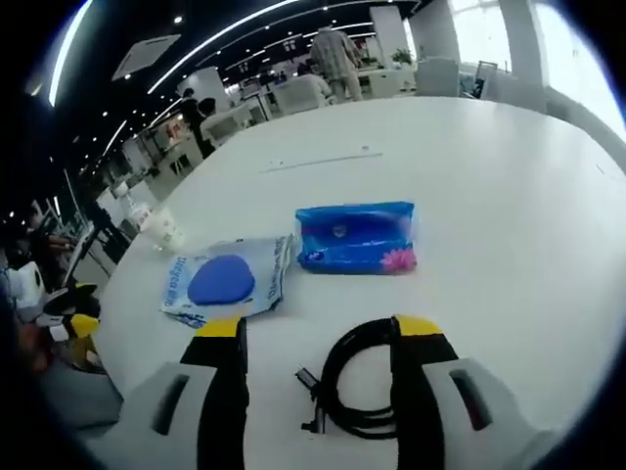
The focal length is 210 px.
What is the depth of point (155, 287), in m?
0.29
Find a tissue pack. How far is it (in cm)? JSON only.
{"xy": [358, 237], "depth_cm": 21.5}
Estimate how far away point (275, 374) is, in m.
0.15
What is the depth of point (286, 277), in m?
0.23
